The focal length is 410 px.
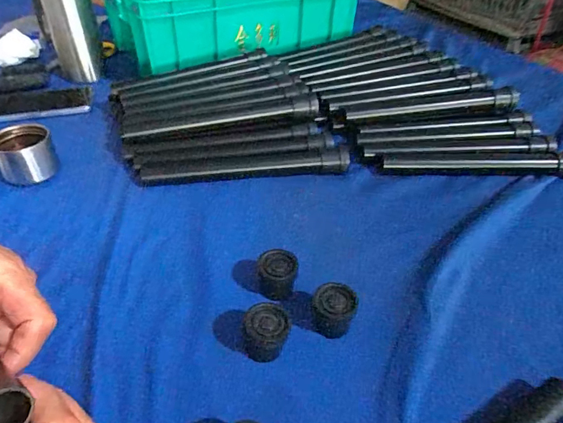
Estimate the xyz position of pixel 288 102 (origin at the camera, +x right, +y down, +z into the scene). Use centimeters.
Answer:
(0.9, -14.6, 55.7)

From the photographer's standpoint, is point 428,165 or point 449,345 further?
point 428,165

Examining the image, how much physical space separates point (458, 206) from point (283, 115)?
24.4 cm

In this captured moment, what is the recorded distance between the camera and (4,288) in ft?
0.838

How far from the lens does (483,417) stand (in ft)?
0.951

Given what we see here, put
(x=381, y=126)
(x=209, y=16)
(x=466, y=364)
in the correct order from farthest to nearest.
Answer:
(x=209, y=16), (x=381, y=126), (x=466, y=364)

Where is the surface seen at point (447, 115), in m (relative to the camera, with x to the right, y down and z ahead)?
(0.229, -0.133, 0.574)

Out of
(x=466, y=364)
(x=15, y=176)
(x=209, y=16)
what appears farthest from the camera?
(x=209, y=16)

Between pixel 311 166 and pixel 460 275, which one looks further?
pixel 311 166

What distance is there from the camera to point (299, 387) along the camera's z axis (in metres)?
0.311

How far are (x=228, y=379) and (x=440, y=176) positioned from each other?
353mm

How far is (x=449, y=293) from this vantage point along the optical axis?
1.207 ft

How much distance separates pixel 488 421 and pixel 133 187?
0.410 meters

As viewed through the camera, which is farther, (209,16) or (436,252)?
(209,16)

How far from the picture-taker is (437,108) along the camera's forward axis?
0.579 m

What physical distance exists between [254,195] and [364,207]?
0.128m

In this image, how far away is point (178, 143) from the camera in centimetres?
52.4

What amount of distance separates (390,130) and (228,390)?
1.307 feet

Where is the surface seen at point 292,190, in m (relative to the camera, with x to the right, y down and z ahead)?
(0.012, -0.025, 0.490)

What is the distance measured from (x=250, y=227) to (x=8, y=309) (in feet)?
0.764

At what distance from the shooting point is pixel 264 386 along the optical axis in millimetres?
310

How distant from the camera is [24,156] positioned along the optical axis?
45.7 centimetres

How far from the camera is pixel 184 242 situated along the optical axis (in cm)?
42.2
